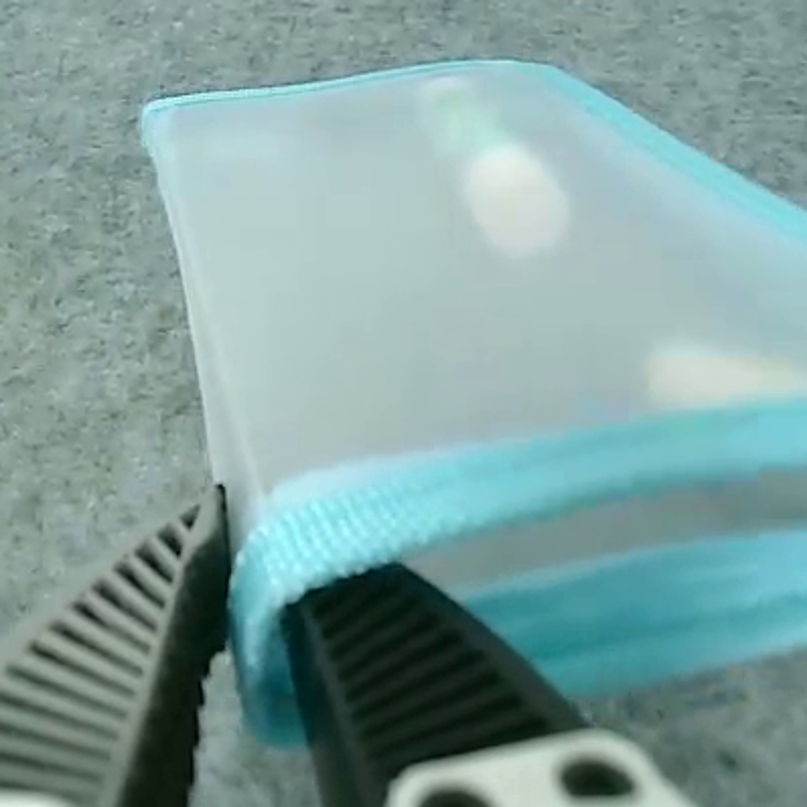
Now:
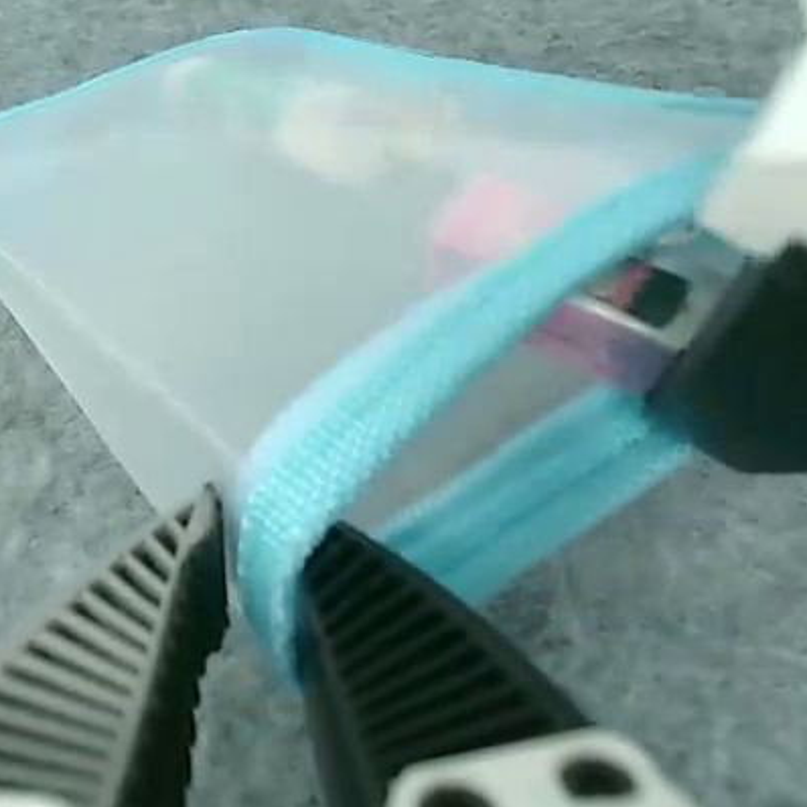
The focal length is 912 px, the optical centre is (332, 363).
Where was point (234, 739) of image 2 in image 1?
hidden
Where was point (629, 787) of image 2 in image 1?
on the gripper
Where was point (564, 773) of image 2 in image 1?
on the gripper
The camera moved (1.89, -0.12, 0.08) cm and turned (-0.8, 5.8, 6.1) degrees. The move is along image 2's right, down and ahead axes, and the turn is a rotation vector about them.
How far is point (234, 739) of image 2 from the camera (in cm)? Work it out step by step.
Same point in image 1: hidden, so can't triangulate
Depth by eye ≈ 17.5 cm
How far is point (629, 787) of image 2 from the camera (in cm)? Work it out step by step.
Same point in image 1: it moves with the camera, so can't triangulate
Depth by eye ≈ 7.4 cm
